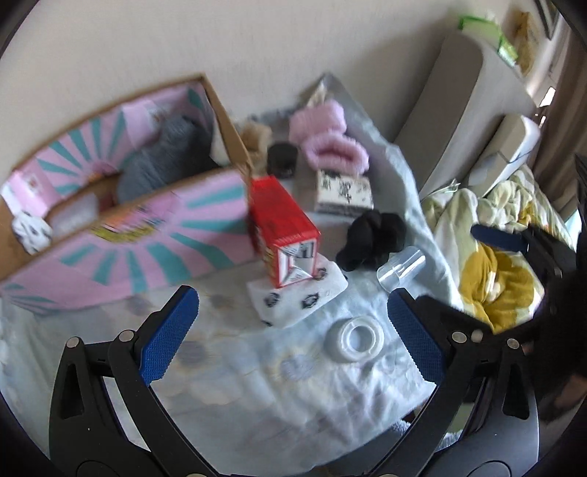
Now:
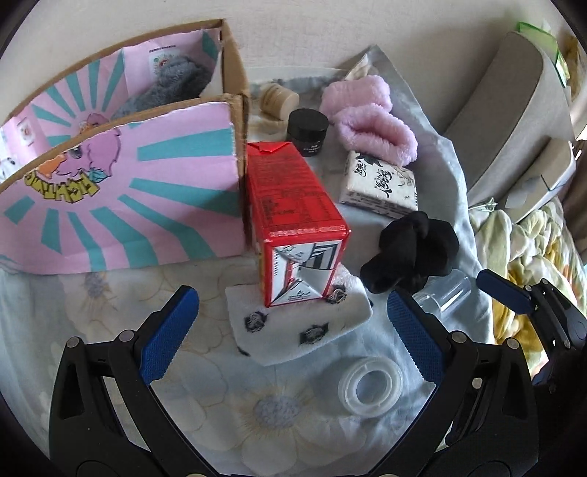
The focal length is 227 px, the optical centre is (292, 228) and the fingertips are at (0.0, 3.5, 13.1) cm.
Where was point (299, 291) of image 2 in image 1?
[296, 274]
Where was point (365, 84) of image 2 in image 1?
[323, 111]
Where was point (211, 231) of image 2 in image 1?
[229, 247]
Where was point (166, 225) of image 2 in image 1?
[199, 248]
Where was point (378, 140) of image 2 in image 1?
[337, 159]
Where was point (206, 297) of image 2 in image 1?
[232, 294]
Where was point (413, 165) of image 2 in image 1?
[367, 172]
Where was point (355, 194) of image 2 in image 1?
[324, 204]
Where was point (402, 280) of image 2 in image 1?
[366, 259]
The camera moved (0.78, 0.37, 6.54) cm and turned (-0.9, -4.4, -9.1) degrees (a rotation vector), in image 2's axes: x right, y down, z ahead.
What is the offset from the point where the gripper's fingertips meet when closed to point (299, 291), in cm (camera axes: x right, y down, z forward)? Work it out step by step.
Same point in image 1: (296, 274)
Lens distortion: small
With the camera's turn undone = (296, 274) rotated by (0.9, 4.4, 9.1) degrees = (306, 272)
Parallax in y = 272 - 291 = -19 px
Pixels from centre = 272 - 228 = 44 px
Depth = (focal length · move down - pixels from centre · move ahead) / parallax = (227 · 0.37 - 44 · 6.54) / (-19) = (83.99 - 287.76) / (-19) = -203.77 / (-19) = 10.7 cm
Right of the camera = (x - centre x) · depth / focal length = (299 - 292) · 10.7 / 227 = 0.3 cm
Down from the camera = (y - centre y) · depth / focal length = (291 - 228) · 10.7 / 227 = 3.0 cm
Offset = (right, down, depth) - fingertips = (0.3, 3.0, 10.7) - (0.0, 3.5, 13.1) = (0.3, -0.5, -2.4) cm
Between the fingers? maybe
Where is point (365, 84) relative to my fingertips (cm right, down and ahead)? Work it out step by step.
Same point in image 1: (323, 111)
Lens distortion: too large to triangulate
Depth ≈ 19.5 cm
Right of the camera ≈ 7.7 cm
Down from the camera ≈ -15.2 cm
Offset = (right, down, depth) - fingertips = (7.7, -15.2, 19.5) - (0.0, 3.5, 13.1) = (7.7, -18.7, 6.4) cm
Between the fingers? no
